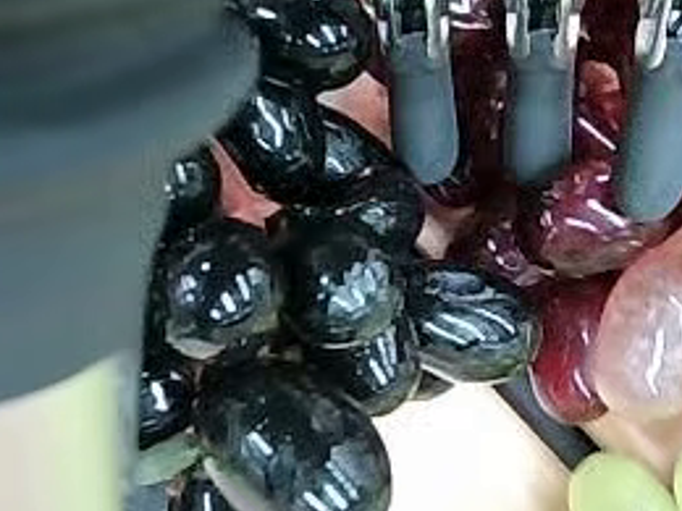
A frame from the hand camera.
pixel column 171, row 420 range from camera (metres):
0.116
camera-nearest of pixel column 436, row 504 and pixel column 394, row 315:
pixel column 394, row 315
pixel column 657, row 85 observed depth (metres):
0.127
